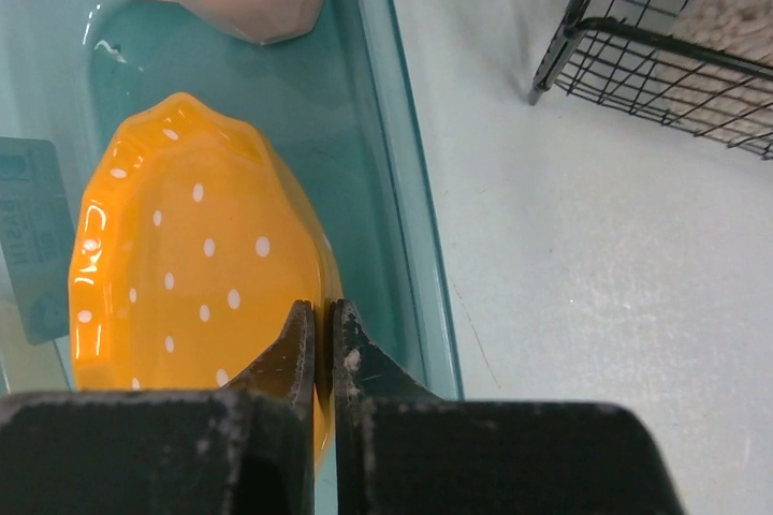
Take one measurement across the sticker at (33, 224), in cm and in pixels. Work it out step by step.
Physical size ≈ 12.3 cm
Edges: (13, 138), (61, 336)
Size in pixels = √((61 - 13)² + (336 - 138)²) = 204 px
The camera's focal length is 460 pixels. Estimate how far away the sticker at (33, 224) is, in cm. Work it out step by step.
Depth = focal length · physical size / size in pixels = 460 · 12.3 / 204 = 27.7 cm
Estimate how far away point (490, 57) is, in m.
0.245
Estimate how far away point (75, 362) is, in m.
0.220
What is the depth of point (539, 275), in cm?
24.7
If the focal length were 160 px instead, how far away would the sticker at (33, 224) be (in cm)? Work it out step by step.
Depth = focal length · physical size / size in pixels = 160 · 12.3 / 204 = 9.6 cm
